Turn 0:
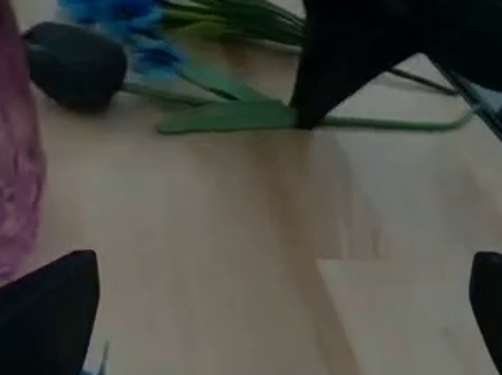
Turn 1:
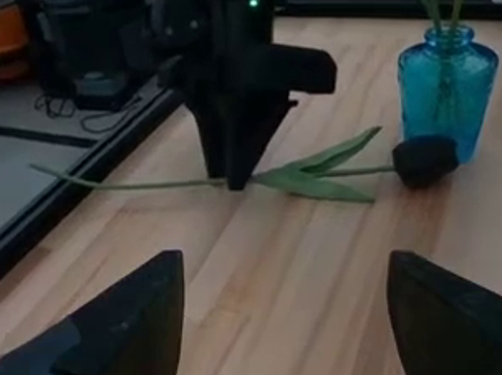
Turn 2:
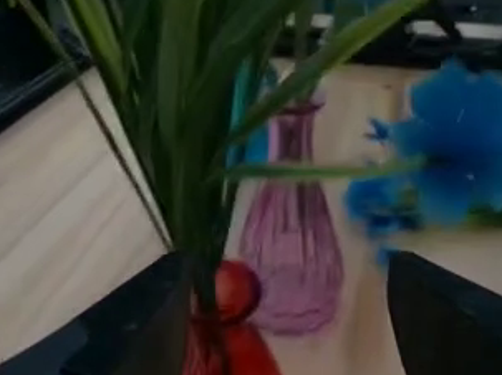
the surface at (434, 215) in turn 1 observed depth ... 374 millimeters
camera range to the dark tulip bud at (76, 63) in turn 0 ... 229 millimeters
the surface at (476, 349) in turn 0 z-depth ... 222 millimeters
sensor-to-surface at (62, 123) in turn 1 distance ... 2350 millimeters
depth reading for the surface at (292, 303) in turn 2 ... 316 millimeters
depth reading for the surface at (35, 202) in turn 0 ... 160 millimeters
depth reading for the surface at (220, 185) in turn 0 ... 243 millimeters
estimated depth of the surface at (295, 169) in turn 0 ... 272 millimeters
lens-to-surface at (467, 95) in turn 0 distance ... 426 millimeters
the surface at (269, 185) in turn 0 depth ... 255 millimeters
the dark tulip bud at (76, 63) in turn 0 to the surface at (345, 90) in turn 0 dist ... 129 millimeters
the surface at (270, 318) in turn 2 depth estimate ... 322 millimeters
